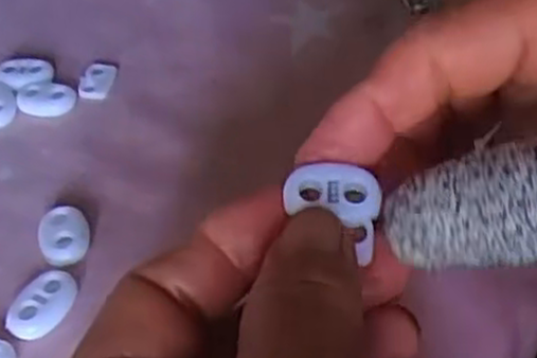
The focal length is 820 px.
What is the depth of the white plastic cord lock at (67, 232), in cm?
26.2
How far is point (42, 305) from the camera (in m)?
0.240
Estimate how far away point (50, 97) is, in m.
0.308
